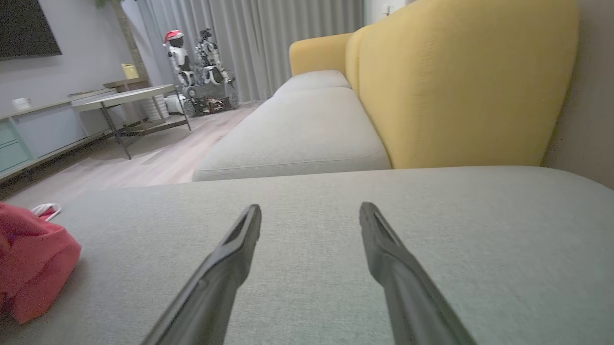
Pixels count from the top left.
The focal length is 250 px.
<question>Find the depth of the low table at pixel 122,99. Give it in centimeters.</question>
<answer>approx. 183.2 centimeters</answer>
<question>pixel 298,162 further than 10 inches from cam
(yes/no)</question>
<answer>yes</answer>
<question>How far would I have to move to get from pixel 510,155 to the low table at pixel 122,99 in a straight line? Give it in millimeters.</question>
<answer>approx. 2287 millimeters</answer>
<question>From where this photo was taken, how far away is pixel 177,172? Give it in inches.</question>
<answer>approx. 62.3 inches</answer>
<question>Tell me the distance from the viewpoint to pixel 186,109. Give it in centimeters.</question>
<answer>approx. 328.2 centimeters</answer>
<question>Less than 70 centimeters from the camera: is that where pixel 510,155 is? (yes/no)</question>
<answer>yes</answer>
